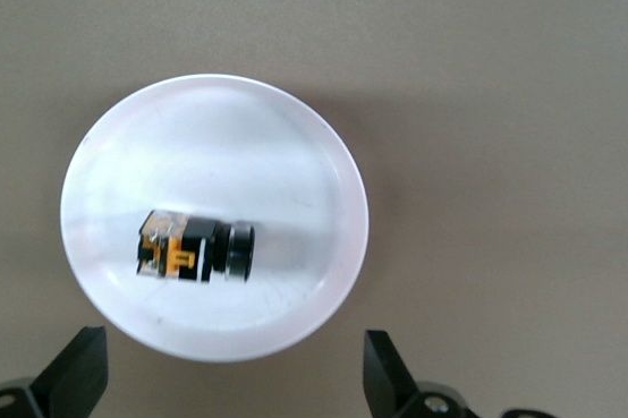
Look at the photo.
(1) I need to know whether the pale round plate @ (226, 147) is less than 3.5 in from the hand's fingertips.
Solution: No.
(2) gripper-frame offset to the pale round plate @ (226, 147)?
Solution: Left by 0.5 in, up by 2.7 in and forward by 4.4 in.
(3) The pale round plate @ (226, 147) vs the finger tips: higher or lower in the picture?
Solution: Higher.
